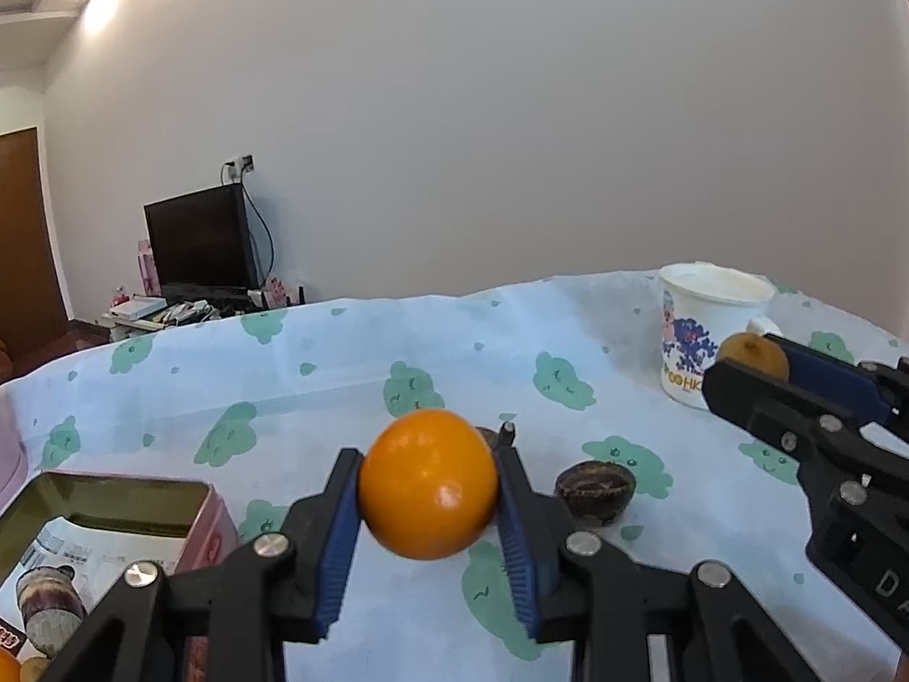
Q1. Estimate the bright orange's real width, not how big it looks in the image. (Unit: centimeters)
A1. around 3.3 centimetres

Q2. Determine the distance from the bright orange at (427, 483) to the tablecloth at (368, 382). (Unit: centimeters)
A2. around 25.7 centimetres

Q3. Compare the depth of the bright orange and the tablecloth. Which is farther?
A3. the tablecloth

